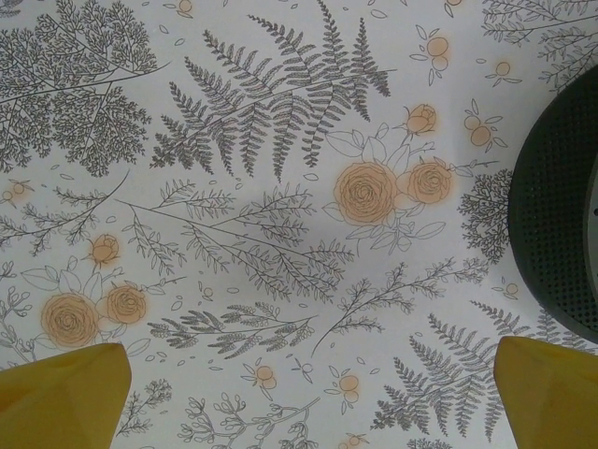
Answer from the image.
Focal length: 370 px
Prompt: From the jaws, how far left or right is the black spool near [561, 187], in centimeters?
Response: right: 16.0

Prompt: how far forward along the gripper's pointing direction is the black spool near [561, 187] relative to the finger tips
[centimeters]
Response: 14.4

